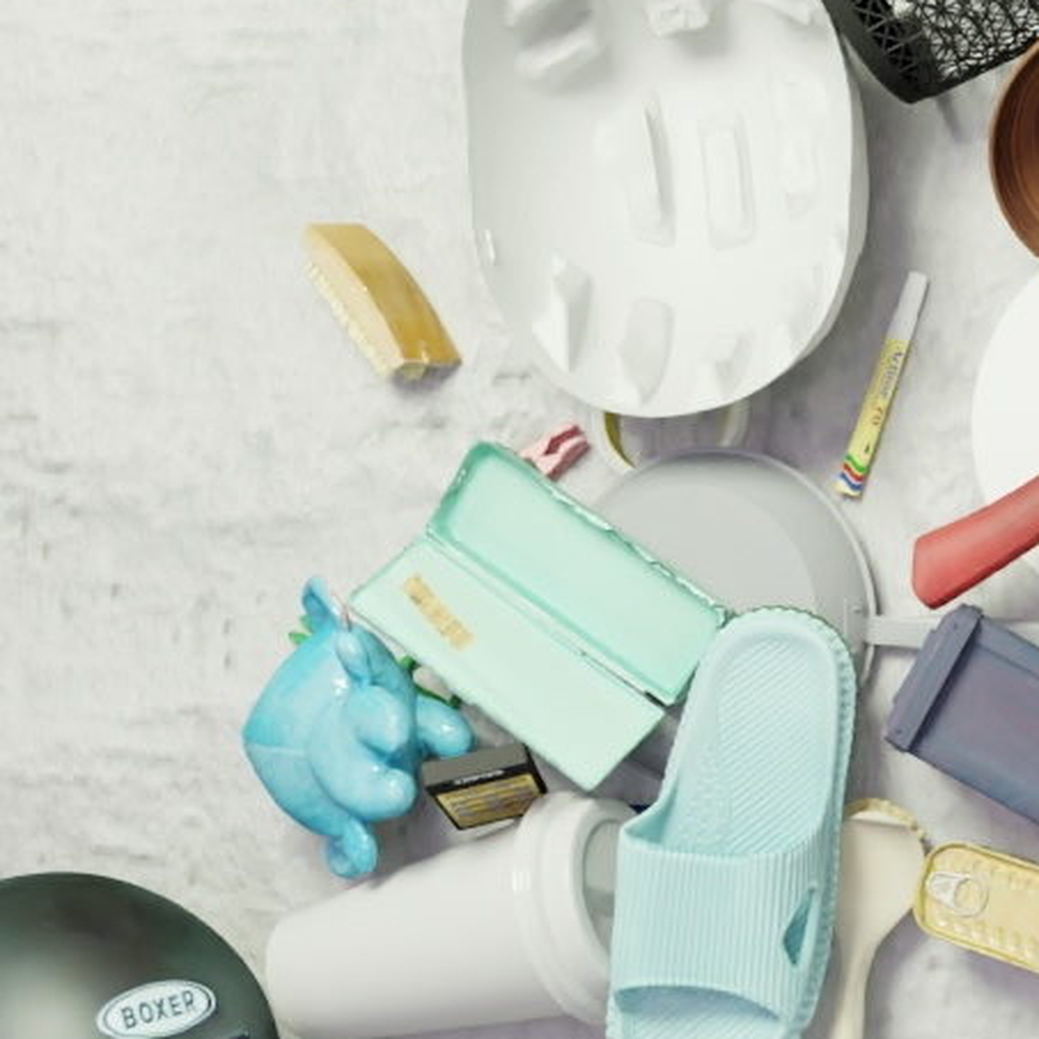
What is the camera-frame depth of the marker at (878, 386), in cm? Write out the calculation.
Edges: (919, 271), (846, 497)
Real size parallel to the image plane ≈ 13.7 cm
Size in the image = √((919 - 846)² + (497 - 271)²) = 237 px
Focal length ≈ 2100 px
Depth = focal length × real size / size in the image = 2100 × 13.7 / 237 = 121.4 cm
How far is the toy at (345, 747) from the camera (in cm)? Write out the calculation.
Edges: (305, 584), (476, 744)
Real size parallel to the image plane ≈ 13.5 cm
Size in the image = √((476 - 305)² + (744 - 584)²) = 234 px
Depth = focal length × real size / size in the image = 2100 × 13.5 / 234 = 121.2 cm
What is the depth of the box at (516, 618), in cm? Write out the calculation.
Edges: (430, 518), (680, 701)
Real size parallel to the image plane ≈ 17.4 cm
Size in the image = √((680 - 430)² + (701 - 518)²) = 310 px
Depth = focal length × real size / size in the image = 2100 × 17.4 / 310 = 117.9 cm
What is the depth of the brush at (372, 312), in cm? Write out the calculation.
Edges: (325, 223), (427, 378)
Real size parallel to the image plane ≈ 11.4 cm
Size in the image = √((427 - 325)² + (378 - 223)²) = 186 px
Depth = focal length × real size / size in the image = 2100 × 11.4 / 186 = 128.7 cm
